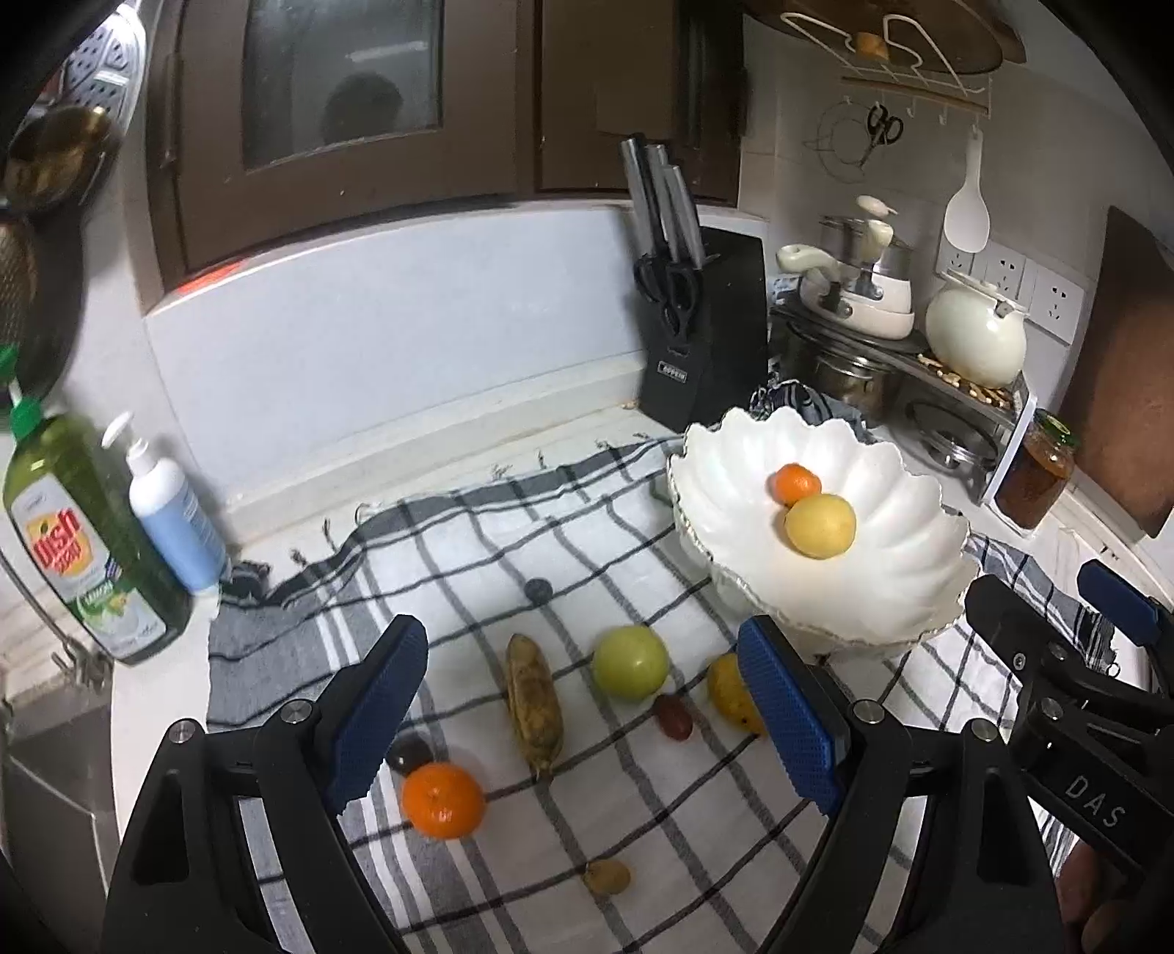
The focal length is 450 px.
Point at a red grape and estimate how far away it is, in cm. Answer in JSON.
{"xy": [673, 716], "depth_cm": 24.8}
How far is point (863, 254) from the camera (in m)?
0.410
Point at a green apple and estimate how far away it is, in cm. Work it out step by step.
Pixel: (629, 663)
Edge pixels: (591, 663), (670, 663)
Apparent size = 670 - 591 = 79 px
Actual size: about 4.8 cm
Distance from the camera = focal length * actual size / apparent size = 450 * 4.8 / 79 = 27.3 cm
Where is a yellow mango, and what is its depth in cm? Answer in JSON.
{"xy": [727, 692], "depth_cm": 24.7}
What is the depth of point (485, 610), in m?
0.325
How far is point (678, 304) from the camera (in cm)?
42.6
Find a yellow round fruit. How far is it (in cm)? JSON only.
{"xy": [820, 525], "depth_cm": 32.9}
